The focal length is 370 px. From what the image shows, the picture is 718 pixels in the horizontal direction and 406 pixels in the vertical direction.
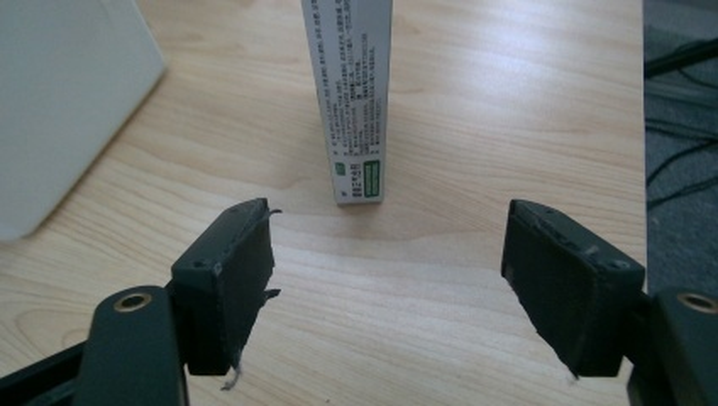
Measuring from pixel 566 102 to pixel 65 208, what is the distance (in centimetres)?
33.2

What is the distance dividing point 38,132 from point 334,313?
7.21 inches

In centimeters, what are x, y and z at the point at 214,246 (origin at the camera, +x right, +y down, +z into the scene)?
(-2.9, 0.9, 7.5)

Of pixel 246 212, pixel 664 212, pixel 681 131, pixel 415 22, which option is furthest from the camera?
pixel 681 131

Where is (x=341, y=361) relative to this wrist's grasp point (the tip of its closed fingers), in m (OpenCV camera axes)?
(-0.017, 0.070, 0.064)

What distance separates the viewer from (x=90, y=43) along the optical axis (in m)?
0.206

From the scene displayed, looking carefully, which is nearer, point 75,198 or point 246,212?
point 246,212

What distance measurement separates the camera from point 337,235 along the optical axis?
20.9cm

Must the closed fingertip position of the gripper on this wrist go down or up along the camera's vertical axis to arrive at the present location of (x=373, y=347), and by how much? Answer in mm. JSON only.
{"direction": "down", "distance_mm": 64}

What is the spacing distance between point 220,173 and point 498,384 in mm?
193

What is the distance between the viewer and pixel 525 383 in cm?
17.1

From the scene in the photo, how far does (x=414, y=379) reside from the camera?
0.172 meters

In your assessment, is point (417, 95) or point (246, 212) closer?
point (246, 212)

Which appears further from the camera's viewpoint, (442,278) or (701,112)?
(701,112)

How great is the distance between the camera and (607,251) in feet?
0.232

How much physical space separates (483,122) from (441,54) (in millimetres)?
71

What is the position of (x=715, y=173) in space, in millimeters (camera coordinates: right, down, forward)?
(936, -77, 959)

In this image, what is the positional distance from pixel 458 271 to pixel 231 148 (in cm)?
16.0

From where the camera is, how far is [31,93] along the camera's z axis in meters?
0.185

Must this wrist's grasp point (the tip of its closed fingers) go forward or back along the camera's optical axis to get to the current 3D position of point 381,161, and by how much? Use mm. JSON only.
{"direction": "forward", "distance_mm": 68}

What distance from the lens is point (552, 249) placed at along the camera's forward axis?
7.8 centimetres

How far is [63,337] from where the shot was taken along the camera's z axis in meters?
0.183

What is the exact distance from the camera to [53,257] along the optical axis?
204 millimetres

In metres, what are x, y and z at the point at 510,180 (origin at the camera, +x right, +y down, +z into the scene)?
(0.093, -0.014, 0.226)

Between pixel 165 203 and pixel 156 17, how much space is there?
18.7 cm

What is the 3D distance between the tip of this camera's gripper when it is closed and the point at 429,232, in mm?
102

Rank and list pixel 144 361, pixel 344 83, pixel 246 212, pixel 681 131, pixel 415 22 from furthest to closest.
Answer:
pixel 681 131, pixel 415 22, pixel 344 83, pixel 246 212, pixel 144 361
